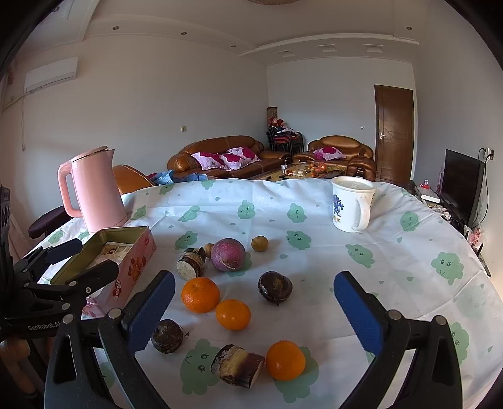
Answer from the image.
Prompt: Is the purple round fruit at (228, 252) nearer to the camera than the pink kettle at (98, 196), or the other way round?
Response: the purple round fruit

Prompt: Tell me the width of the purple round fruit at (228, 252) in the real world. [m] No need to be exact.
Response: 0.05 m

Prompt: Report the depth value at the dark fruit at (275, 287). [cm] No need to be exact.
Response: 22 cm

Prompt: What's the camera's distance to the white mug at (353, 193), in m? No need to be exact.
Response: 0.32 m

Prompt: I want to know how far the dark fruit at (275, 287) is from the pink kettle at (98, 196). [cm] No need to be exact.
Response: 48 cm

